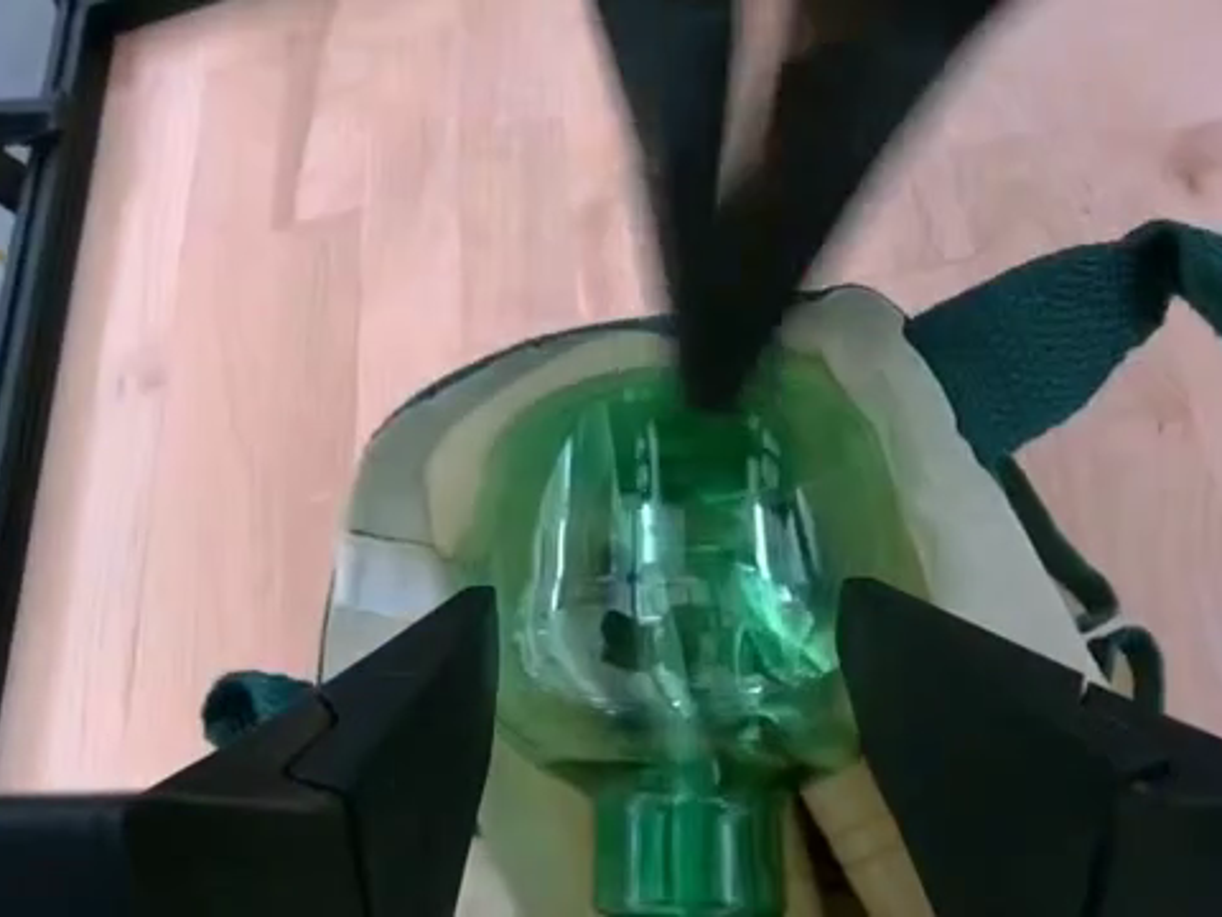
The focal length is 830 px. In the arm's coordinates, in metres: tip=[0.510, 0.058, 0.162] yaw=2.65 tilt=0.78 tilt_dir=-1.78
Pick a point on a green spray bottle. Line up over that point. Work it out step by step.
Green spray bottle: pixel (670, 599)
Where the gripper would land: (673, 624)
Offset right in the picture ≈ 0.000 m
Offset up in the picture ≈ 0.004 m
Picture right, in the arm's axes = (cos(yaw), sin(yaw)) = (cos(2.65), sin(2.65)) = (-0.882, 0.472)
Picture up, in the arm's axes = (-sin(yaw), cos(yaw)) = (-0.472, -0.882)
Move = offset right · picture right + offset up · picture up = 0.000 · (-0.882, 0.472) + 0.004 · (-0.472, -0.882) = (-0.002, -0.004) m
Goal = tip + move = (0.510, 0.058) + (-0.002, -0.004) = (0.508, 0.054) m
Length of the move = √((-0.002)² + (-0.004)²) = 0.004 m
Lined up to begin with (within 0.02 m)? 0.004 < 0.02, so yes
